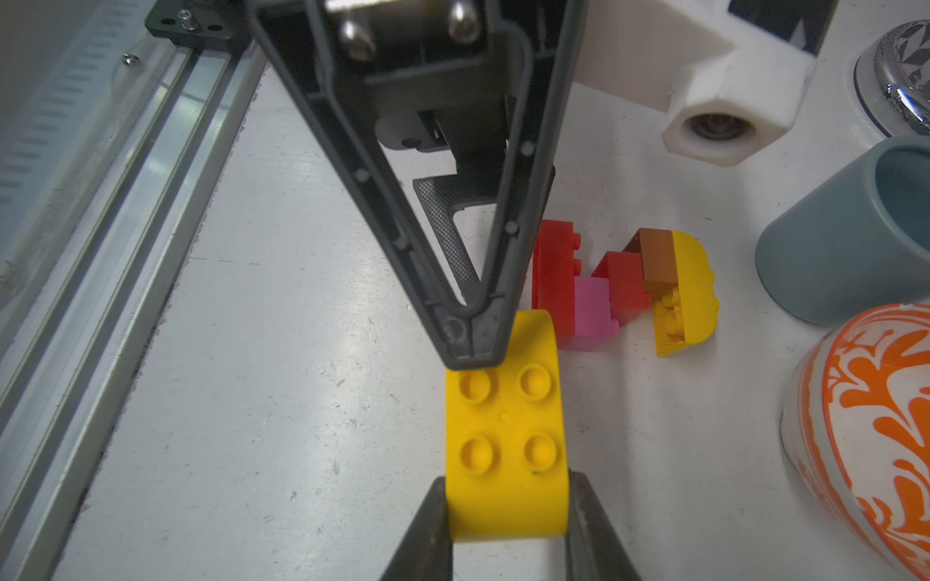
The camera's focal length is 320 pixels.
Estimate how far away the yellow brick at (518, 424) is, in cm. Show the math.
True span ≈ 3.2 cm
Opposite edges: (446, 429), (562, 422)
Apparent span = √((562 − 446)² + (429 − 422)²) = 116 px
Distance = focal length × true span ÷ apparent span = 320 × 3.2 ÷ 116 = 8.8 cm
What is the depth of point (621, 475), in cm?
17.6
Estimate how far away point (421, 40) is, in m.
0.07
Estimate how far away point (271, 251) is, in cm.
20.8
